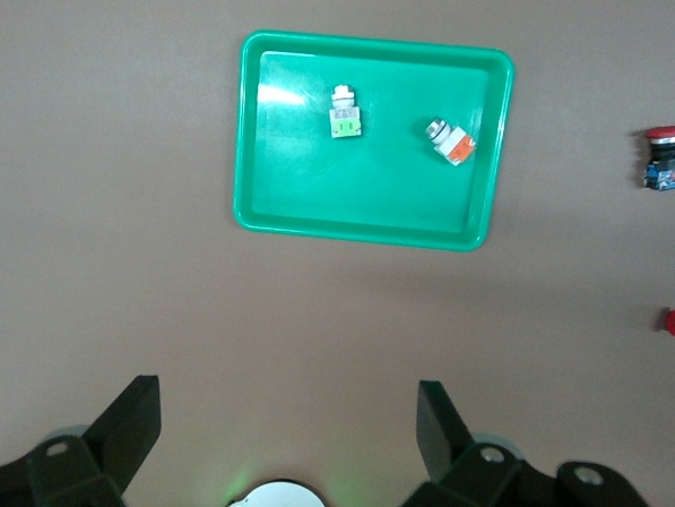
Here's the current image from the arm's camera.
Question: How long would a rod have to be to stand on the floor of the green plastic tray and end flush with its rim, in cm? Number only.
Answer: 2.2

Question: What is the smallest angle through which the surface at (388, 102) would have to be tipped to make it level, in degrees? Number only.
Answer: 0

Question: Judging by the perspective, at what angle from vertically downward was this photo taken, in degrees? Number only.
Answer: 15

